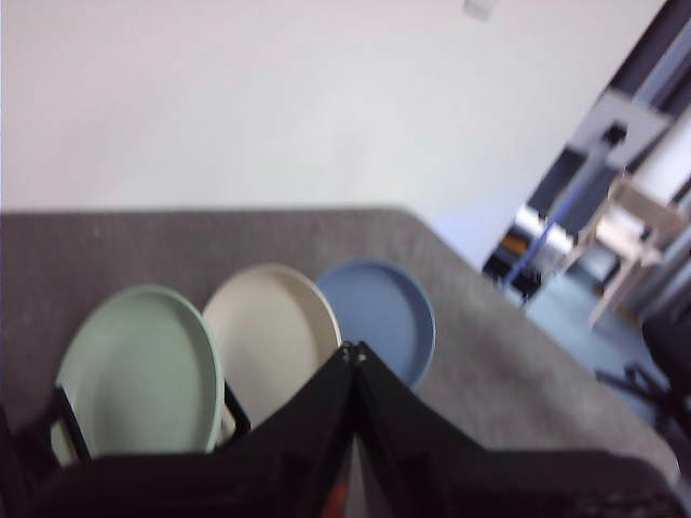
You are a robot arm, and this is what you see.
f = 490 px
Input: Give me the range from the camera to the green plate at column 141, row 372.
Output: 45.7 centimeters
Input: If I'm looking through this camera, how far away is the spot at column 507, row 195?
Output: 149.0 centimeters
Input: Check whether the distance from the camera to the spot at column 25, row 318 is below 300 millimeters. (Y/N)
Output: N
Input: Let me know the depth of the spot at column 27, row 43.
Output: 56.0 centimeters
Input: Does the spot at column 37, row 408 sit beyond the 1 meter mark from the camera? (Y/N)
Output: N
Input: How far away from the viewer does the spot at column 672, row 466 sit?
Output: 82.5 centimeters
